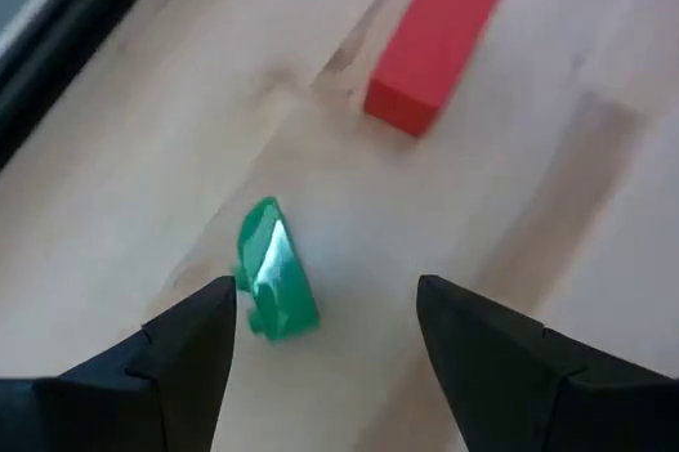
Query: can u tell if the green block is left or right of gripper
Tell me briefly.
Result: Left, I think.
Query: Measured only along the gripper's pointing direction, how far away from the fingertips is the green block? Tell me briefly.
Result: Roughly 3.4 centimeters ahead of the tips.
